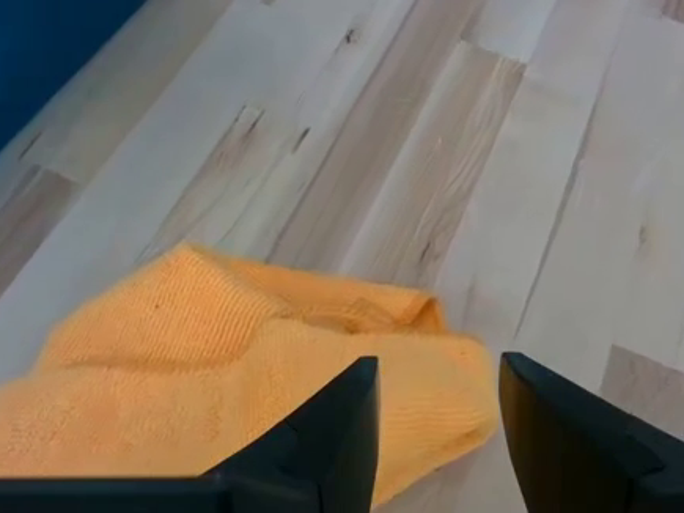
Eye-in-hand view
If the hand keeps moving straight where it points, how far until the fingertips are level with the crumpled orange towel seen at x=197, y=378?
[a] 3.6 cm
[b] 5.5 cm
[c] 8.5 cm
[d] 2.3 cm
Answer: b
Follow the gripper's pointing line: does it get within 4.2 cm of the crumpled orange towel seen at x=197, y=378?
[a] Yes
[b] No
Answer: b
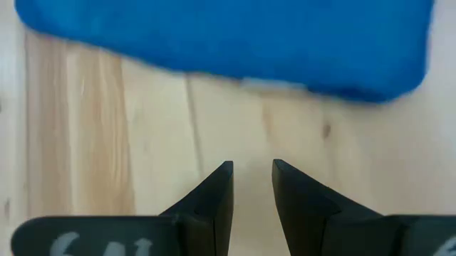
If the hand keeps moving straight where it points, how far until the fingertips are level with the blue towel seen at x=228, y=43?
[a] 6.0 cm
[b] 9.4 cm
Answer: a
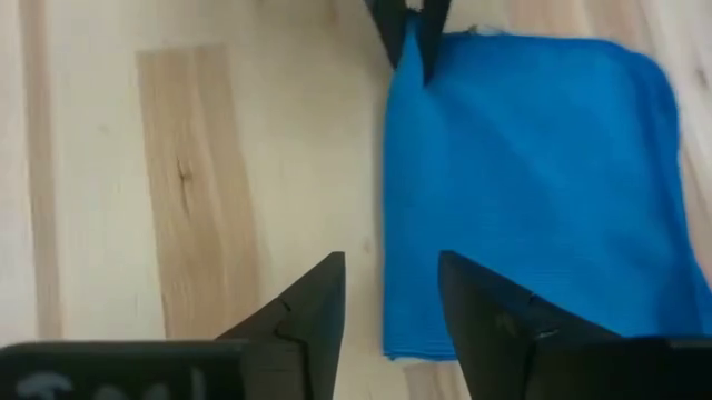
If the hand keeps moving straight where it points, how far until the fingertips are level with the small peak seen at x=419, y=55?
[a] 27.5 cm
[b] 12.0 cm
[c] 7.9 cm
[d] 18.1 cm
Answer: c
